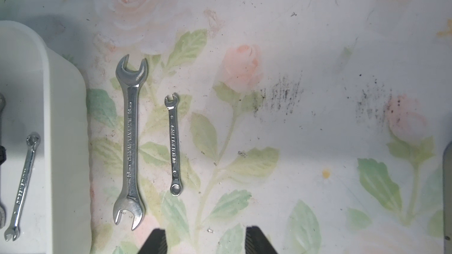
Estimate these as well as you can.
Input: In the photo, does the small wrench seen at (33, 140) appear to the left of the hand?
Output: yes
Input: Gripper-to-large wrench seen at (131, 79) alignment offset, please. Round it.
Output: Aligning the claw with the large wrench seen at (131, 79) in the gripper's own frame takes 8 cm to the left and 3 cm up.
Input: I need the approach-axis distance from the fingertips to the small wrench seen at (33, 140). Round it.
Output: Measured along the approach axis, the fingertips are short of the small wrench seen at (33, 140) by 13 cm.
Input: What is the depth gap between the gripper fingertips and the large wrench seen at (131, 79), along the approach direction only? Round it.
Output: Depth-wise, along the approach, the large wrench seen at (131, 79) lies in front of the fingers by 15 cm.
